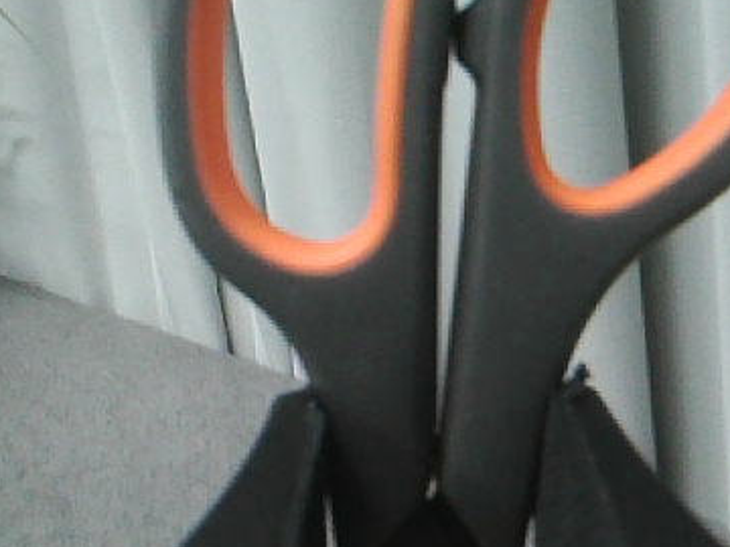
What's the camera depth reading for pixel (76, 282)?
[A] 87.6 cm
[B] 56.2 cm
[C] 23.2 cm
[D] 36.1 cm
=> A
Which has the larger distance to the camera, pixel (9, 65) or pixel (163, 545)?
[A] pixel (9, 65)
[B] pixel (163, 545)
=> A
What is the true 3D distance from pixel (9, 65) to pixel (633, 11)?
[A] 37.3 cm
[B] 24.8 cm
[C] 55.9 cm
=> C
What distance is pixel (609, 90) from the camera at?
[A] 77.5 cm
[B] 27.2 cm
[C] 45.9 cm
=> C
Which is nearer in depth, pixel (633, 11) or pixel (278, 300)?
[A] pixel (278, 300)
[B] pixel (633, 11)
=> A
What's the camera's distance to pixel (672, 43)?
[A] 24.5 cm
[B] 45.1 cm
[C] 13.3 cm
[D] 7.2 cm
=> B
